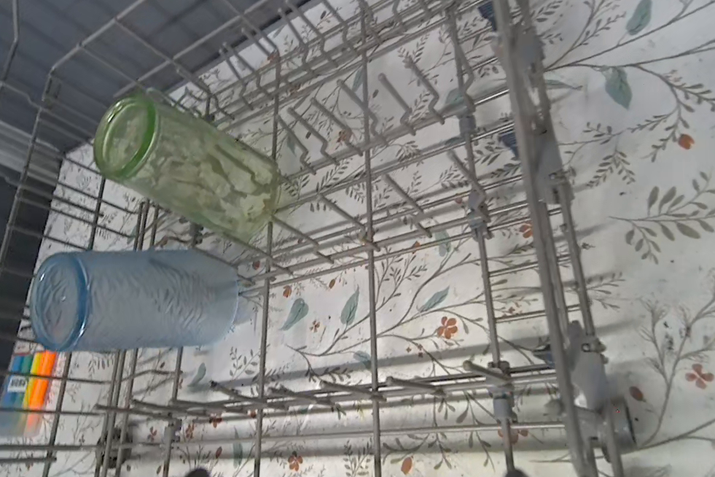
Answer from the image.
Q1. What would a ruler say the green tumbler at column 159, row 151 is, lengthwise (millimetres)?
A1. ~152 mm

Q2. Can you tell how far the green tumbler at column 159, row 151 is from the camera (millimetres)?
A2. ~349 mm

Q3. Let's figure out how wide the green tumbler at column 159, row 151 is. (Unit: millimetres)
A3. ~71 mm

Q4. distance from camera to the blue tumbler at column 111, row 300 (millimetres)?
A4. ~348 mm

